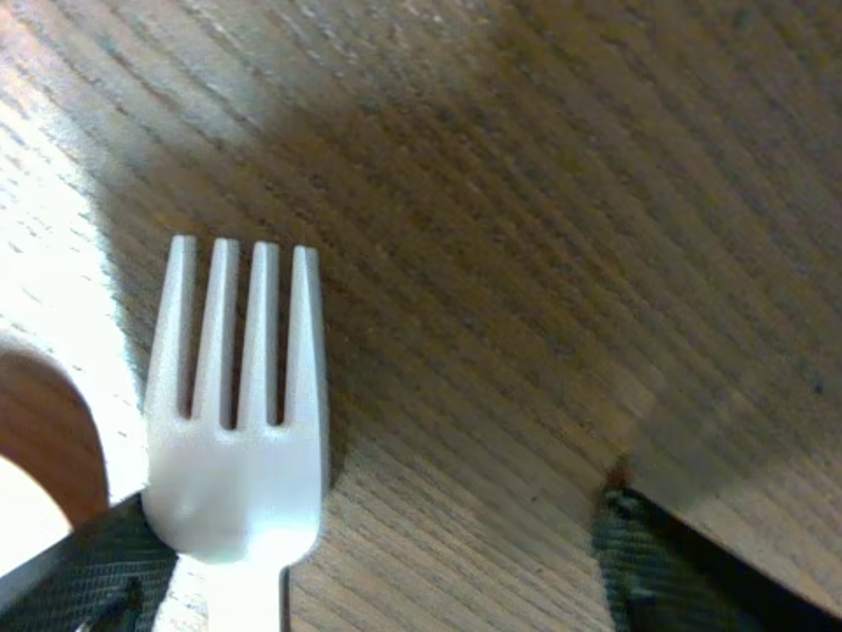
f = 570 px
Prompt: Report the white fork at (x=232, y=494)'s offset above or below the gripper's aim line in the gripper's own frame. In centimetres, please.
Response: 1.6 centimeters up in the wrist view.

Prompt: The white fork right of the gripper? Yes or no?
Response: No

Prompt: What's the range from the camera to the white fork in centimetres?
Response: Close to 7.8 centimeters.

